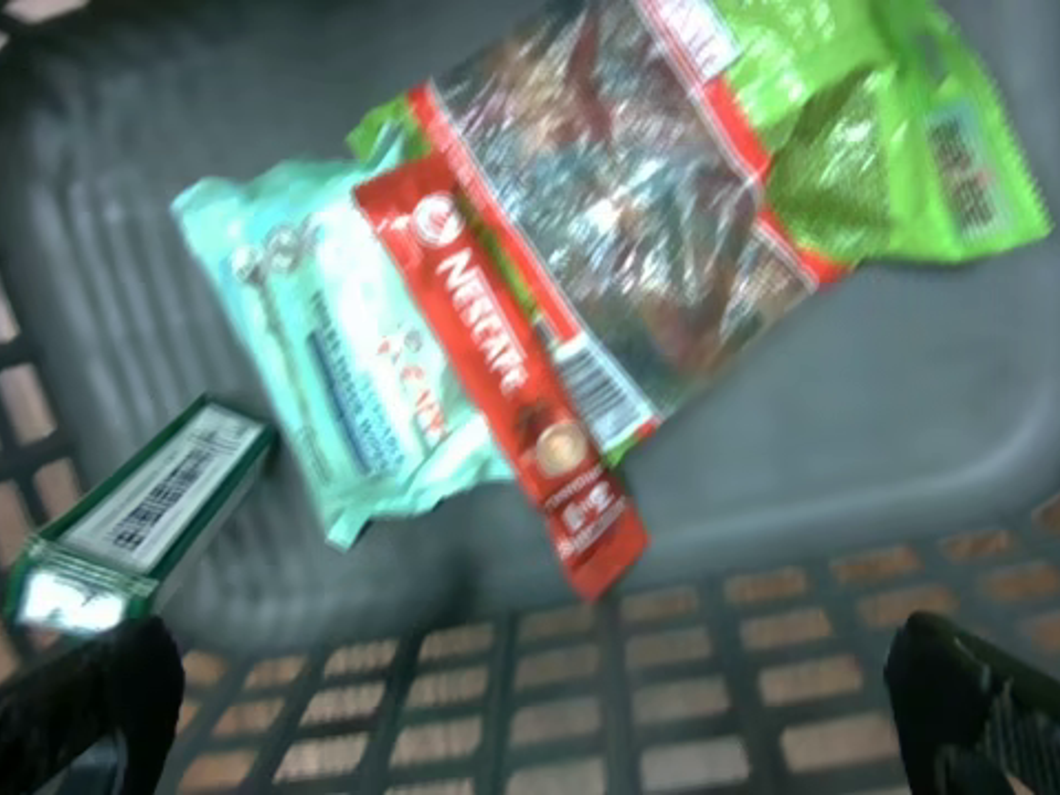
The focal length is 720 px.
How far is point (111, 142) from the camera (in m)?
0.250
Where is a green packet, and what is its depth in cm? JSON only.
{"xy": [102, 566], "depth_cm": 17.9}
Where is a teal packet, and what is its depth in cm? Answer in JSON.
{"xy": [383, 422], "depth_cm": 23.1}
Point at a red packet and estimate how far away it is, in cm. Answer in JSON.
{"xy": [484, 332], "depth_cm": 22.4}
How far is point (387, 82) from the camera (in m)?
0.240
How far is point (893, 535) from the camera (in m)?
0.247
